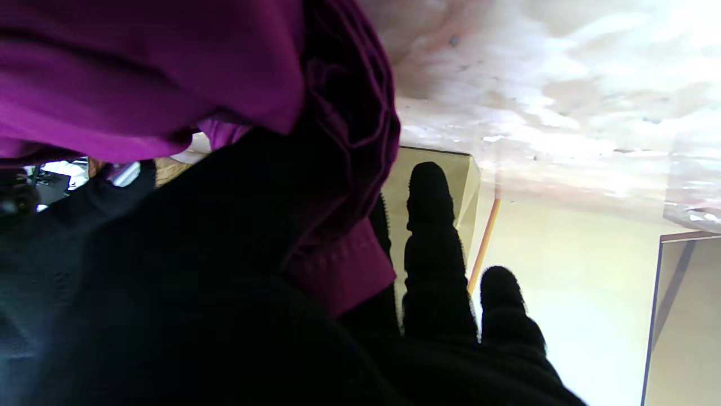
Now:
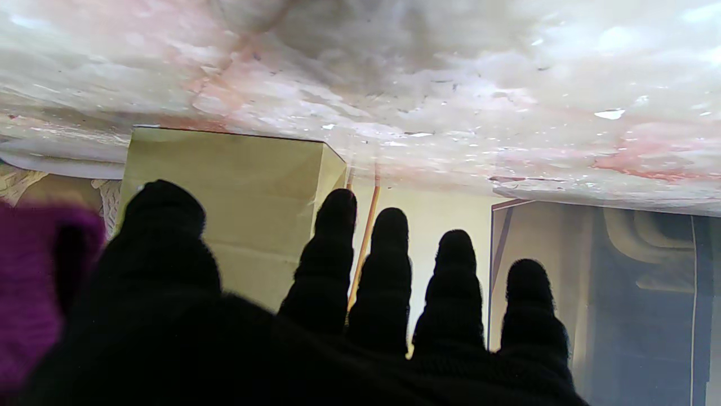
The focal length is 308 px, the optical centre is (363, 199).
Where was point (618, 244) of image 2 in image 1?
out of view
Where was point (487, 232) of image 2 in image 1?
[651, 269]
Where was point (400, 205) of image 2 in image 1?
[526, 223]
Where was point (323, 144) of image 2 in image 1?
[470, 157]
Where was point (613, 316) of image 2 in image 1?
out of view
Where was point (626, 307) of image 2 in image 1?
out of view
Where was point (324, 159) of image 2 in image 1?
[468, 175]
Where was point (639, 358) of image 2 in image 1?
out of view
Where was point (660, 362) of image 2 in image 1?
out of view
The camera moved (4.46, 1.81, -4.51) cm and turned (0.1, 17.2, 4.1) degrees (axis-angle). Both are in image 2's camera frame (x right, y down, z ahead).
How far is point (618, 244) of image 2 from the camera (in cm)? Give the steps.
In image 1: out of view, so can't triangulate
Depth by eye: about 60.1 cm
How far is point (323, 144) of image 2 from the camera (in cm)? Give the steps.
In image 1: (470, 157)
Lens distortion: small
Without the rotation = (470, 157) rotated by (-0.1, -17.2, -4.1) degrees = (371, 156)
Shift in x = 371 - 323 = 48 px
Pixels from centre = 371 - 363 = 8 px
Depth = (focal length * move right - pixels from centre * move ahead) / shift = (308 * 4.46 - 8 * (-4.51)) / 48 = (1373.68 - (-36.08)) / 48 = 1409.76 / 48 = 29.4 cm
